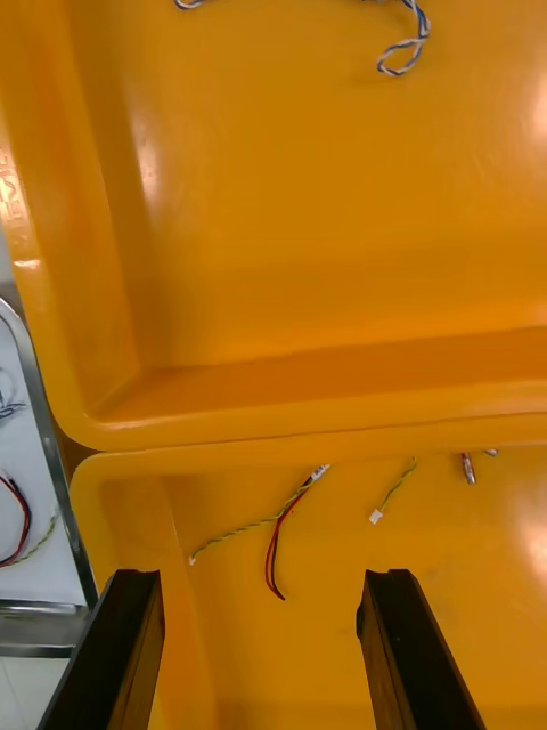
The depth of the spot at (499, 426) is 188 millimetres.
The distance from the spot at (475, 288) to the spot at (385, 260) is 49 millimetres.
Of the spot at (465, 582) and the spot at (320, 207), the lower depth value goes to the spot at (320, 207).
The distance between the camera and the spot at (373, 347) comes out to 247 millimetres.
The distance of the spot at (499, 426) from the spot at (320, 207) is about 135 millimetres.
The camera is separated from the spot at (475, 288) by 234 millimetres.
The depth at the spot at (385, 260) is 236 millimetres.
